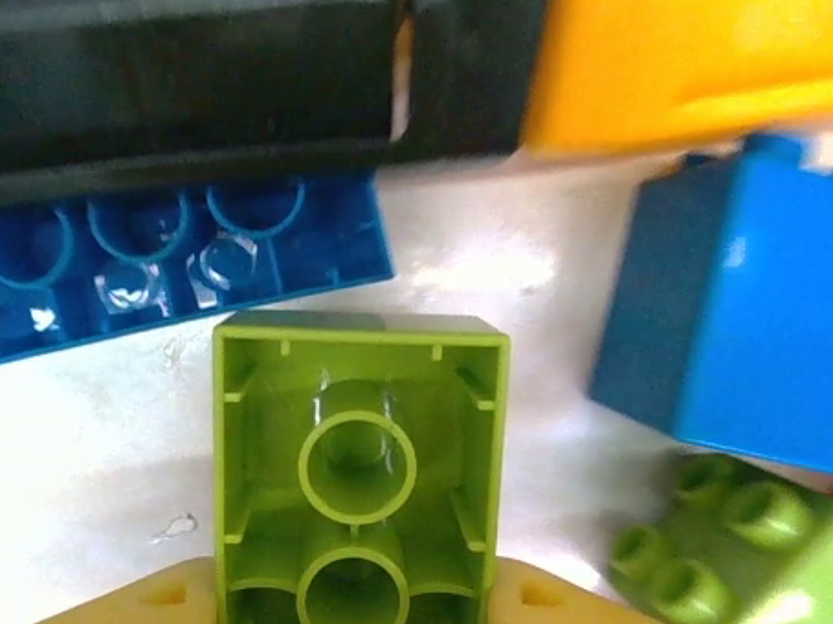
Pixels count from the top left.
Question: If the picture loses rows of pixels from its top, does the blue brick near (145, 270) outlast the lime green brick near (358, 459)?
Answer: No.

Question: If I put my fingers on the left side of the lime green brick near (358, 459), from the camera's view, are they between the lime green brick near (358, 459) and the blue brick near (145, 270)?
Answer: Yes.

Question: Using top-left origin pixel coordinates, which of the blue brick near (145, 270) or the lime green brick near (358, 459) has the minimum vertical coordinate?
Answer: The blue brick.

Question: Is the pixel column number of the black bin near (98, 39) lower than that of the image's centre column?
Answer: Yes.

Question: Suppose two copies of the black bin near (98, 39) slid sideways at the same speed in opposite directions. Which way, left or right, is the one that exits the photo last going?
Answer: Right.

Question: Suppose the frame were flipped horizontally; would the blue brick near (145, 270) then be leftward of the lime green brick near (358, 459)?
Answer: No.

